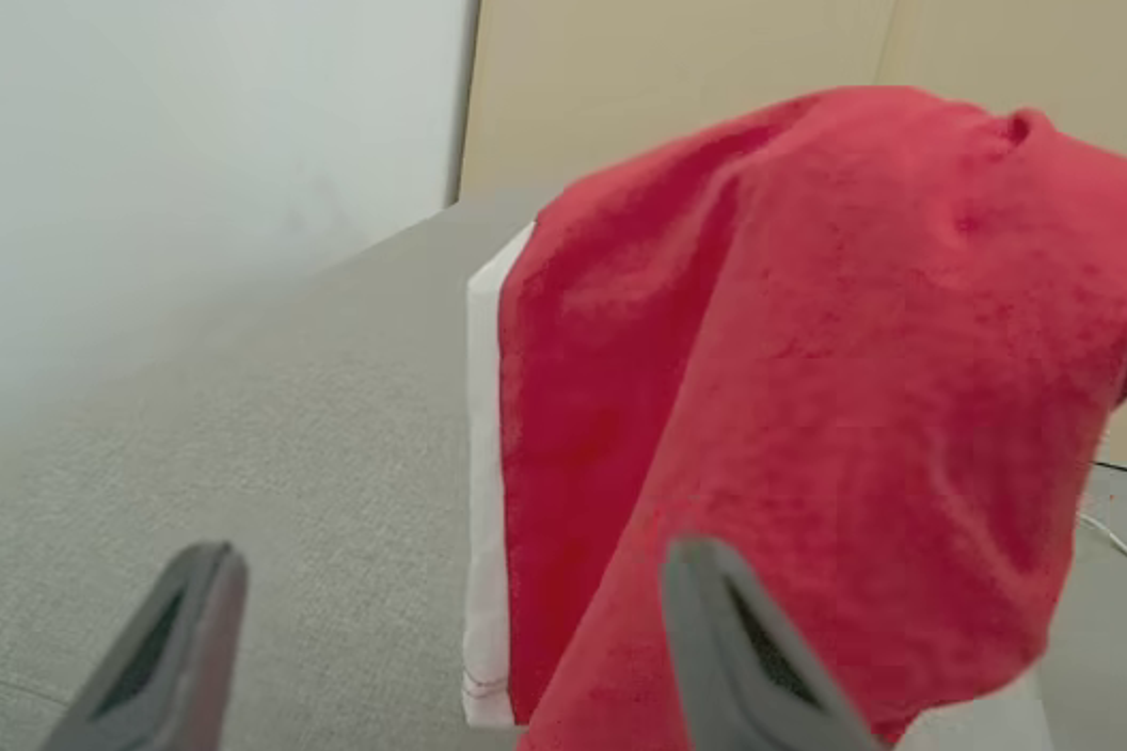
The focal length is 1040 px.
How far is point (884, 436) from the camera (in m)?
0.182
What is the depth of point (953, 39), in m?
1.481
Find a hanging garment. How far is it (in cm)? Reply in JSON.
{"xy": [812, 380], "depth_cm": 18.9}
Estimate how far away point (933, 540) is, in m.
0.181
